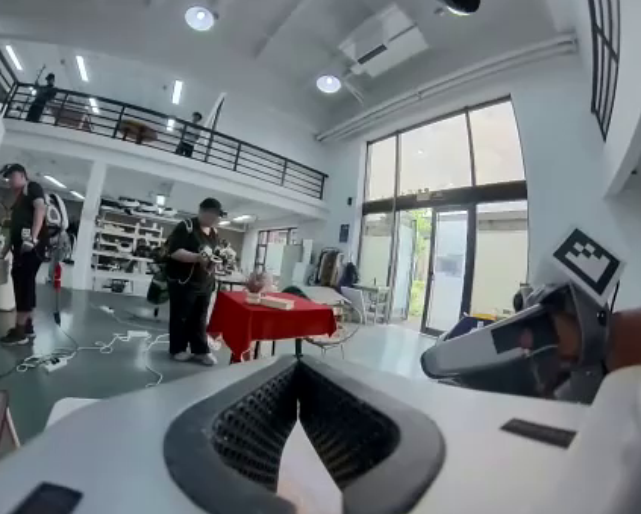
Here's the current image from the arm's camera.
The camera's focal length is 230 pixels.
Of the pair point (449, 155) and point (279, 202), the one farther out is point (279, 202).
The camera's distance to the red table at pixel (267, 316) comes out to 1.4 meters.
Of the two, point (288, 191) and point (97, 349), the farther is point (288, 191).
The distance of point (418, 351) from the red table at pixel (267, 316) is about 2.8 meters.
